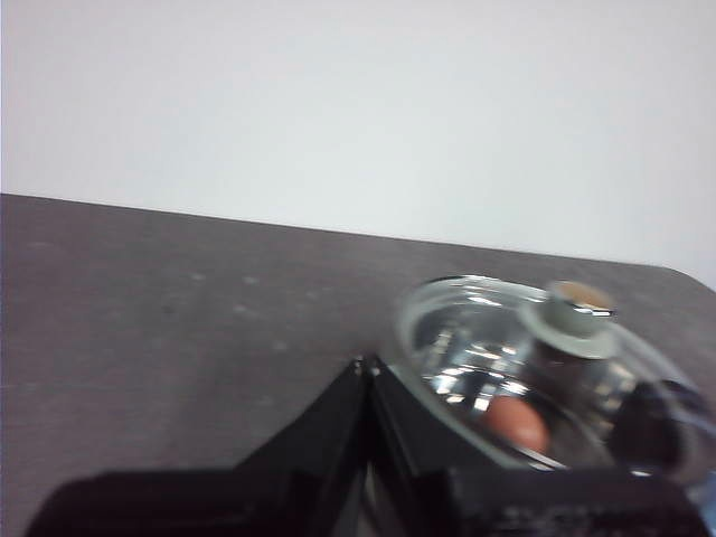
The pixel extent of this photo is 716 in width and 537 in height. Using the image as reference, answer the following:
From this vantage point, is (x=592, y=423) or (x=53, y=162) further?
(x=53, y=162)

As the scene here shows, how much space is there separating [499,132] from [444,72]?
0.494 feet

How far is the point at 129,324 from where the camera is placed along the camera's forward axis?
522mm

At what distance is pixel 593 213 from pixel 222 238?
717 millimetres

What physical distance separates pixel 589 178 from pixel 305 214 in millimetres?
537

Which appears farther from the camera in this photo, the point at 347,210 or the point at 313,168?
the point at 347,210

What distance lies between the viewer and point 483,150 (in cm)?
87.3

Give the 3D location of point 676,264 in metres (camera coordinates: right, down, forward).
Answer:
(0.692, -0.010, 1.141)

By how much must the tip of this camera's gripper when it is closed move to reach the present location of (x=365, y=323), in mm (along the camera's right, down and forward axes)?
(-1, 41, 499)

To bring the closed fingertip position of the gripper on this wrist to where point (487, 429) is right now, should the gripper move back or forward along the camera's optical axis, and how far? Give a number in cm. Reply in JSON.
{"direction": "forward", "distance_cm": 16.0}

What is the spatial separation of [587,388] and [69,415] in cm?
43.6

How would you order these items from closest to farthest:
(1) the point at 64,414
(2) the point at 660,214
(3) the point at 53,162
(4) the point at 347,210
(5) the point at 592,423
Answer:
(1) the point at 64,414, (5) the point at 592,423, (3) the point at 53,162, (4) the point at 347,210, (2) the point at 660,214

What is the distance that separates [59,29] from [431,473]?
29.56 inches

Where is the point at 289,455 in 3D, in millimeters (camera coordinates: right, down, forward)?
(-12, 30, 82)

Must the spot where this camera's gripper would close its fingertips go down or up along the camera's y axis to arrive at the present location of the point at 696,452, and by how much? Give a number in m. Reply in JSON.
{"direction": "down", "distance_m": 0.099}

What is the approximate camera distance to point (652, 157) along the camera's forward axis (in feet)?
3.17

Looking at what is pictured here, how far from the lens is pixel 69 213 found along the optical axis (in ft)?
2.31

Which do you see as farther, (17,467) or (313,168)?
(313,168)

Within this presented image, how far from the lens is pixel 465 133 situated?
2.780 ft

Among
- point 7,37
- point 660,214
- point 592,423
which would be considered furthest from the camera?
point 660,214

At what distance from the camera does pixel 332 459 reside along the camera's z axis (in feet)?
0.27

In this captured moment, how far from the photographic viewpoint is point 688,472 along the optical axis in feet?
1.07

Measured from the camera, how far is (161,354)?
19.41 inches

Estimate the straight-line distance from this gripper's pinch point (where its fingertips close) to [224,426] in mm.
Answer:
340

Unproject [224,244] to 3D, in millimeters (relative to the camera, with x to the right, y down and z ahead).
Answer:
(-206, -36, 737)

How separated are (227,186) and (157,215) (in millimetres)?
113

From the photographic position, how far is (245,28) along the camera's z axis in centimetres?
68.2
